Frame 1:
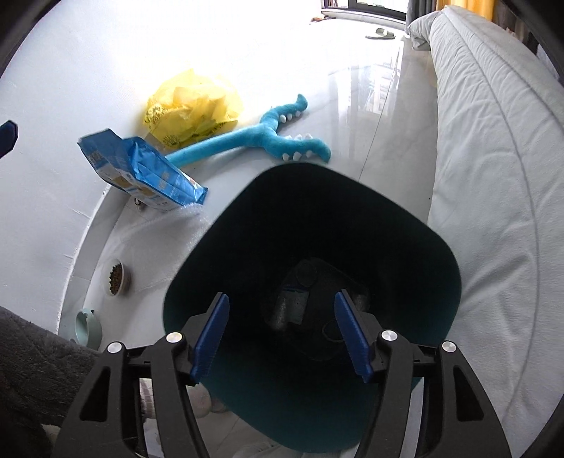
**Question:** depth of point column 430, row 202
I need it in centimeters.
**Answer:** About 44.0 cm

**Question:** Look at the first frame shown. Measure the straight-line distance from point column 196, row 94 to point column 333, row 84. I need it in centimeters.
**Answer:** About 49.4 cm

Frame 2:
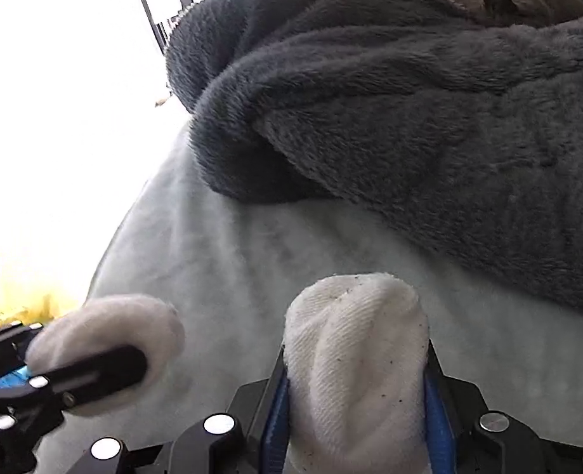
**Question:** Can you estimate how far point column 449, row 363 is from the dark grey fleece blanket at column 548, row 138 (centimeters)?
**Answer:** About 13.4 cm

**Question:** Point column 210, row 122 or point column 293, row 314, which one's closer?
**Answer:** Point column 293, row 314

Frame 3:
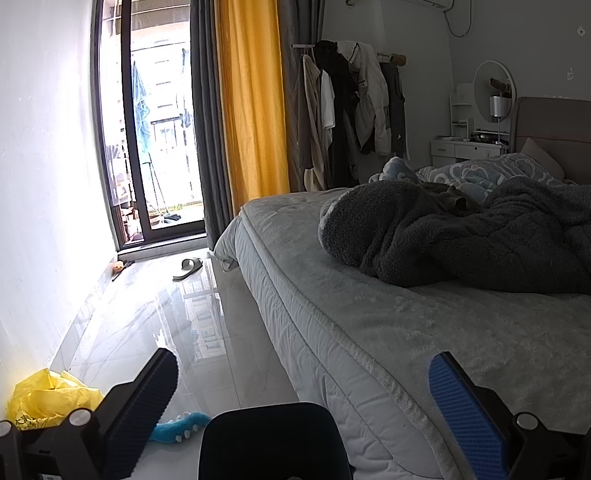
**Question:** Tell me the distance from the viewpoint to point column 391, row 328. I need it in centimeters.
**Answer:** About 41.5 cm

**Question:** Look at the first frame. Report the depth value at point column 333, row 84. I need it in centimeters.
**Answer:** About 64.8 cm

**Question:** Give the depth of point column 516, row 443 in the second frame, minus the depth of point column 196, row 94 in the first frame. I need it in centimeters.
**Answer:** -46.7 cm

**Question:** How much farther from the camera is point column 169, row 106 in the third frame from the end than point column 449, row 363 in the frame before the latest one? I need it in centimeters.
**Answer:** 37.1 cm

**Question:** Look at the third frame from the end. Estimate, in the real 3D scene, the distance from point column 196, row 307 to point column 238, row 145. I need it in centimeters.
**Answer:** About 49.1 cm

